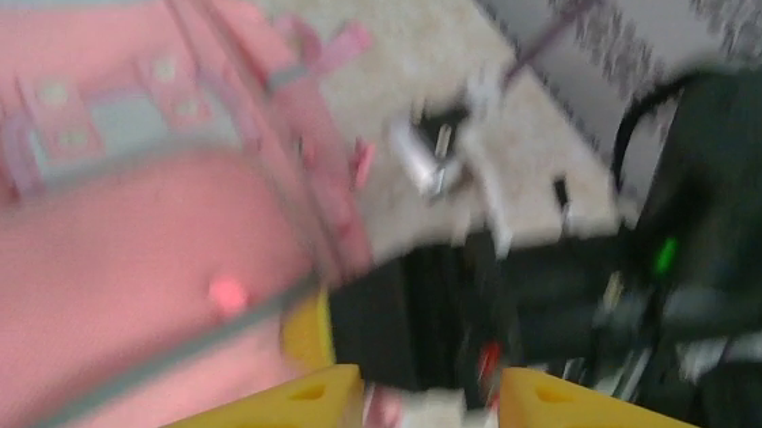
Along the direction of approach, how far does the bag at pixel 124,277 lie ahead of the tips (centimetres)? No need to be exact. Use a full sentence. The along-axis distance from the fingertips to the bag at pixel 124,277 works out to 14 centimeters.
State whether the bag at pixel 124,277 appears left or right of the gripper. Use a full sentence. To line up with the bag at pixel 124,277, the gripper must shift left.
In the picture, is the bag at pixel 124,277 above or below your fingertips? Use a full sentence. The bag at pixel 124,277 appears above the fingertips in the picture.
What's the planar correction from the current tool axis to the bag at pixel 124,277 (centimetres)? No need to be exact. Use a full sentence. To center the bag at pixel 124,277 on the tool axis, the gripper moves 14 centimeters left and 7 centimeters down.
